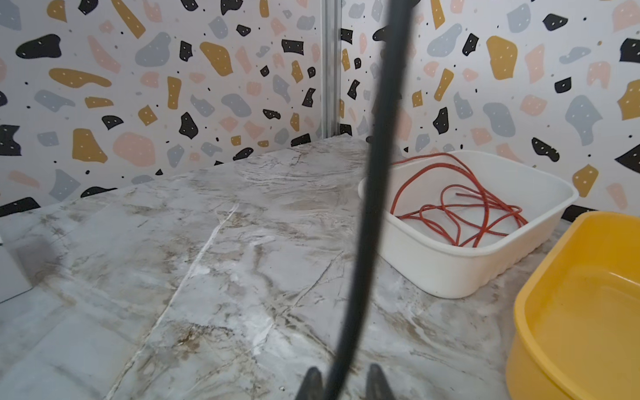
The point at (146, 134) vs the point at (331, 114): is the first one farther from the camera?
no
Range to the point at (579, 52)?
0.350m
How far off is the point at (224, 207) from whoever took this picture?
0.423m
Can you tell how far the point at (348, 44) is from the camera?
0.652m
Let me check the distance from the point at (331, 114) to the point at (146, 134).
0.384m
